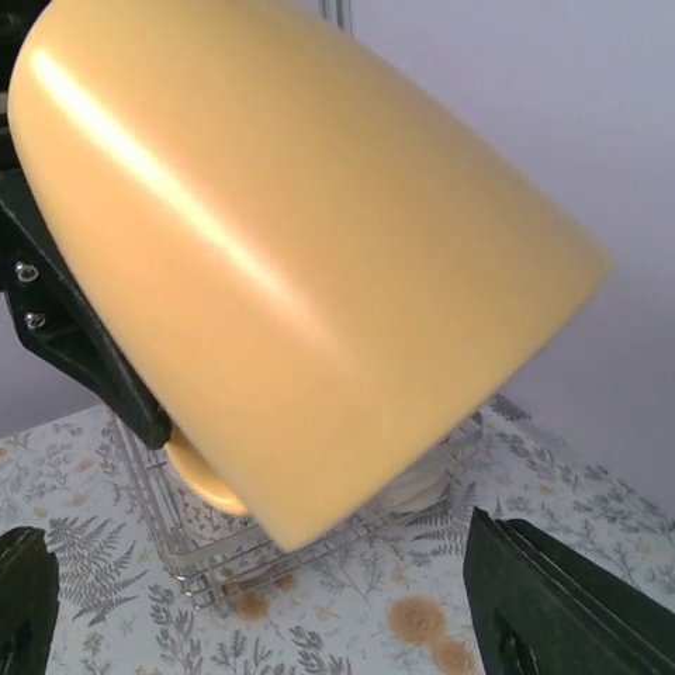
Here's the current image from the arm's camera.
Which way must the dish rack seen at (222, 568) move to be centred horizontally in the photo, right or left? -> right
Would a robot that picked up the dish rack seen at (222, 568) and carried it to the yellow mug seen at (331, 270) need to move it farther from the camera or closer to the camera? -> closer
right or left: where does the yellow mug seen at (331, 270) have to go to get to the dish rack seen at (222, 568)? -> left
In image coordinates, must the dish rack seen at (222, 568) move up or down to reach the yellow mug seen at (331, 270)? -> up
